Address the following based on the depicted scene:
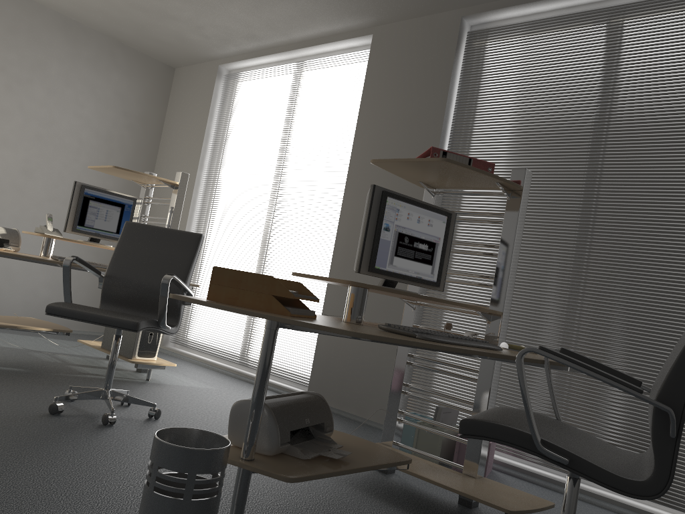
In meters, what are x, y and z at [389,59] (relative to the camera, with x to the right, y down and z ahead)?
(0.36, -1.52, 4.56)

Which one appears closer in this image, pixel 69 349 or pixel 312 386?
pixel 312 386

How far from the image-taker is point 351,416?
4.18m

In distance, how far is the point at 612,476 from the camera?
1534mm

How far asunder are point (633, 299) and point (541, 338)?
0.56 meters

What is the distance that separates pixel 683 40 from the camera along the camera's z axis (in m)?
3.28

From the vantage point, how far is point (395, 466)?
215 cm

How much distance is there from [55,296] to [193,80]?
261cm

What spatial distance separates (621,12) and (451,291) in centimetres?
197

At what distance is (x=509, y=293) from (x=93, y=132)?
15.7 ft

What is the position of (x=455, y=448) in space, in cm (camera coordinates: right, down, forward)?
(63, 106, 329)

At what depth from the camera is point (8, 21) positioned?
5271 mm

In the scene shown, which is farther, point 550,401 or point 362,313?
point 550,401

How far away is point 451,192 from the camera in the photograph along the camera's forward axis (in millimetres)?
3022

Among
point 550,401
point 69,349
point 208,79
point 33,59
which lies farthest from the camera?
point 208,79

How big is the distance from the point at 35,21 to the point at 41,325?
3092 mm

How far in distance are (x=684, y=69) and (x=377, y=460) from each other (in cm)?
274

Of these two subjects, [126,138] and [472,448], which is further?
[126,138]

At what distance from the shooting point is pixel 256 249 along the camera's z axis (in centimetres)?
545

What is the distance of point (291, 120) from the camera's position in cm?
530

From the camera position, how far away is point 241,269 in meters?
5.54

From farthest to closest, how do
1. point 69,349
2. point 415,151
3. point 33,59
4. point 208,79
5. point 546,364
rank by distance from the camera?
point 208,79
point 33,59
point 69,349
point 415,151
point 546,364

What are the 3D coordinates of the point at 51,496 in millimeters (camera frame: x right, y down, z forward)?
(-965, 795, 1966)
